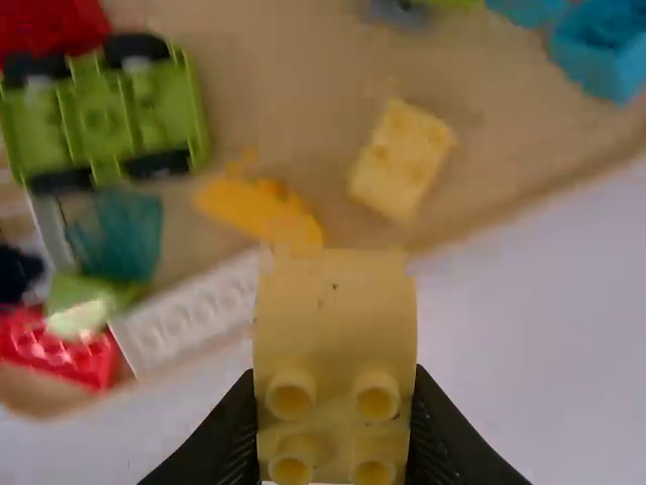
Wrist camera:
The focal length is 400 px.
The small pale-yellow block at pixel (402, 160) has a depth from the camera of 17 cm.
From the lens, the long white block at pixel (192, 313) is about 19 cm away.
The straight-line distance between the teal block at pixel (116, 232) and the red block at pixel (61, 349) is 7 cm.
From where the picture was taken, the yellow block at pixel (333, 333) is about 8 cm away.
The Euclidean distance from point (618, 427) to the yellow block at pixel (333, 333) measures 20 cm.
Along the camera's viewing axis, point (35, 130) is 17 cm out.
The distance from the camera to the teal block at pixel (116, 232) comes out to 20 cm.
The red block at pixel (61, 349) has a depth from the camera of 20 cm.
